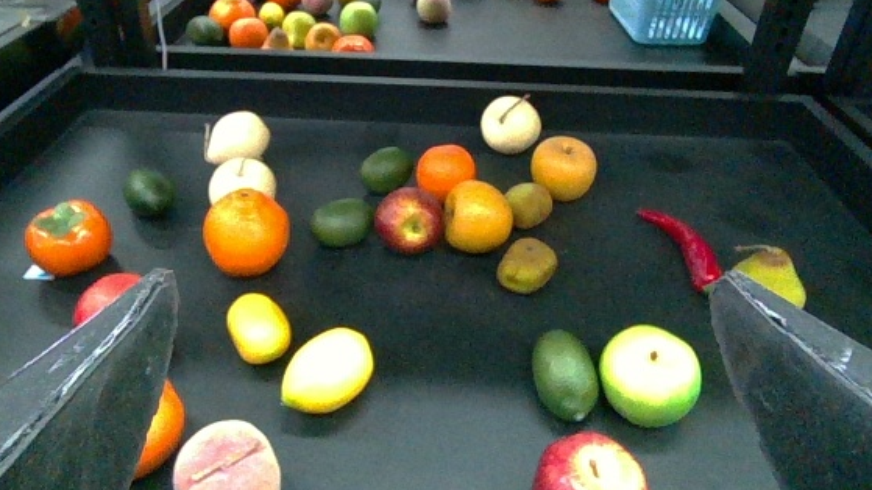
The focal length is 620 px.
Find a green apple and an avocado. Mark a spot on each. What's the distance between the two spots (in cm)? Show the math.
Green apple: pixel (648, 373), depth: about 55.2 cm
Avocado: pixel (565, 373), depth: about 56.5 cm
Gap across the image: about 7.1 cm
Depth gap = 56.5 - 55.2 = 1.3 cm
Distance = sqrt(gap across the image^2 + depth gap^2) = sqrt(7.1^2 + 1.3^2) = 7.2 cm
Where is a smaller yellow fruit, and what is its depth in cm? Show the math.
Position in the image: (259, 326)
Edge pixels: (245, 293), (272, 361)
Apparent size = sqrt((272 - 245)^2 + (361 - 293)^2) = 73 px
True size: about 7.5 cm
Depth = focal length * true size / apparent size = 620 * 7.5 / 73 = 63.7 cm
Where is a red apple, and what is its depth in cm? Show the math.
Position in the image: (588, 481)
Edge pixels: (535, 476), (645, 476)
Apparent size = 645 - 535 = 110 px
True size: about 7.9 cm
Depth = focal length * true size / apparent size = 620 * 7.9 / 110 = 44.5 cm
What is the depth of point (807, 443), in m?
0.08
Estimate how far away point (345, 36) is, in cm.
135.7
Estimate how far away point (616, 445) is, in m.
0.48
